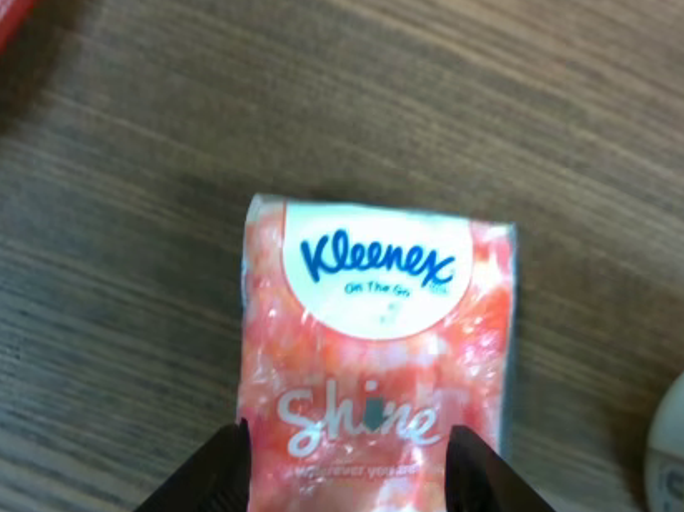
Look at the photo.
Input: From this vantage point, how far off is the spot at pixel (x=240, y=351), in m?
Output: 0.128 meters
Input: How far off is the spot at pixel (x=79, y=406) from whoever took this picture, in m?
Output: 0.124 meters
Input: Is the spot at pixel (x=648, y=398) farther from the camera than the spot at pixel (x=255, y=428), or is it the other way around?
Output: the spot at pixel (x=648, y=398)
